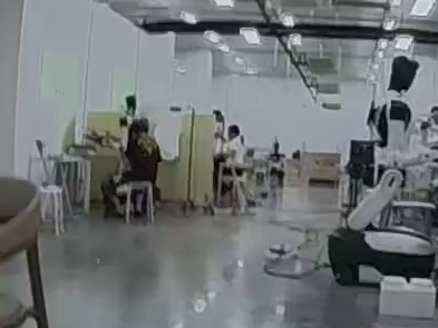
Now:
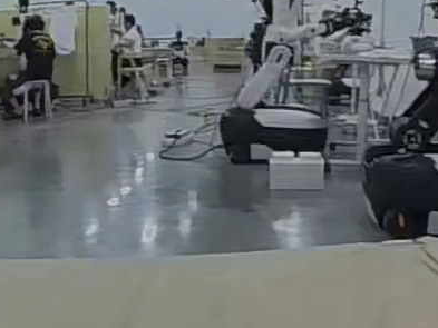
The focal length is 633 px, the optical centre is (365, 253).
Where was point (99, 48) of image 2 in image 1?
[202, 155]
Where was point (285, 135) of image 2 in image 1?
[394, 259]
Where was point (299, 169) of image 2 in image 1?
[410, 296]
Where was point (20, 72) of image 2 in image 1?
[124, 173]
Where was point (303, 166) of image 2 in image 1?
[415, 293]
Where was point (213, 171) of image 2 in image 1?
[318, 291]
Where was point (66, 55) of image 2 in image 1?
[170, 160]
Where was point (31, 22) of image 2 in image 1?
[138, 125]
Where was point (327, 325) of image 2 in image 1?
out of view
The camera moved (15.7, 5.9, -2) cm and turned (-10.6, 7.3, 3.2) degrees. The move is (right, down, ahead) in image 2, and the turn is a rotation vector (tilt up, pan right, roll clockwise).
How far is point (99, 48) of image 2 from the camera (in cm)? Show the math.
Same point in image 1: (202, 155)
Lens distortion: too large to triangulate
Depth by eye ~ 655.5 cm
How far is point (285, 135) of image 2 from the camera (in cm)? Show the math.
Same point in image 1: (394, 259)
Lens distortion: small
Without the rotation = (394, 259) rotated by (10.6, -7.3, -3.2) degrees = (310, 141)
Disparity in x = 310 - 285 = 25 px
Pixels from centre = 310 - 365 = -55 px
Depth = (focal length * move right - pixels from centre * move ahead) / disparity = (633 * 15.7 - (-55) * (-2)) / 25 = (9938.1 - 110) / 25 = 9828.1 / 25 = 393.1 cm
